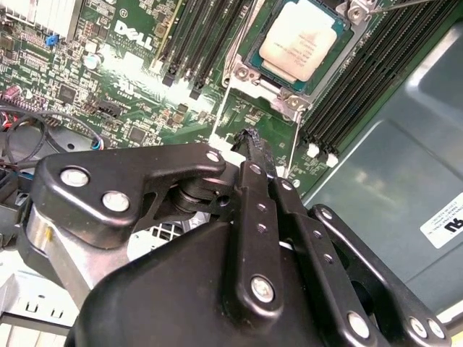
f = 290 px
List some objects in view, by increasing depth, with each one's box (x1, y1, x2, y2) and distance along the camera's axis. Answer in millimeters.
1. black memory slot: [185, 0, 229, 71]; 191 mm
2. black memory slot: [161, 0, 200, 60]; 193 mm
3. black memory slot: [329, 1, 458, 147]; 195 mm
4. black memory slot: [190, 0, 247, 98]; 208 mm
5. green motherboard: [0, 0, 462, 195]; 210 mm
6. black memory slot: [316, 7, 424, 142]; 216 mm
7. black cable: [5, 113, 48, 164]; 220 mm
8. black cable: [36, 111, 104, 146]; 222 mm
9. black cable: [17, 160, 39, 170]; 227 mm
10. black memory slot: [302, 15, 397, 134]; 230 mm
11. black cable: [39, 124, 69, 153]; 233 mm

